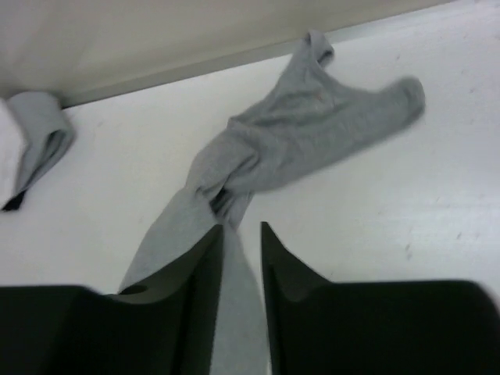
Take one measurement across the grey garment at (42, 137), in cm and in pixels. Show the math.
True size ≈ 15.2 cm
Edges: (38, 91), (46, 172)
Size in pixels = √((46 − 38)² + (172 − 91)²) = 81 px
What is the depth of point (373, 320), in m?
0.031
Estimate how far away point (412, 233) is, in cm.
29.0
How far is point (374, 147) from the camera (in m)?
0.320
